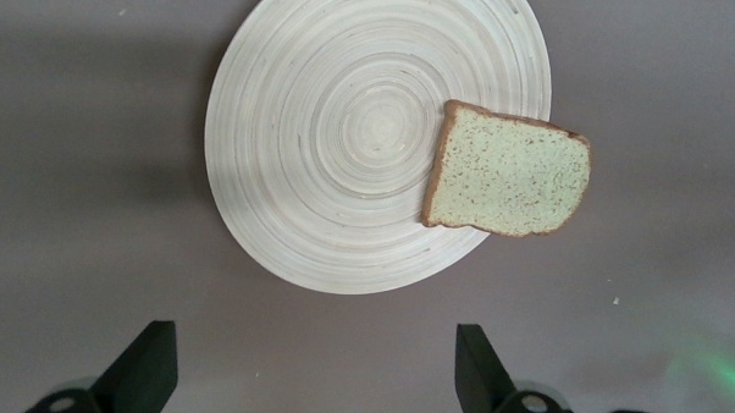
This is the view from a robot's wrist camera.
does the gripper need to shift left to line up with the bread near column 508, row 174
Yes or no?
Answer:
no
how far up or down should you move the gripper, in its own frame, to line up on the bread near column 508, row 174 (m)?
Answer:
up by 0.023 meters
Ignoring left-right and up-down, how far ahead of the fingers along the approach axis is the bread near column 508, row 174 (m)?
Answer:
~0.254 meters
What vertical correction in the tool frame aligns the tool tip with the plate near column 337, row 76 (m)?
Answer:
up by 0.105 meters
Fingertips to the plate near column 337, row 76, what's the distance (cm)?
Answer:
~24.0 centimeters
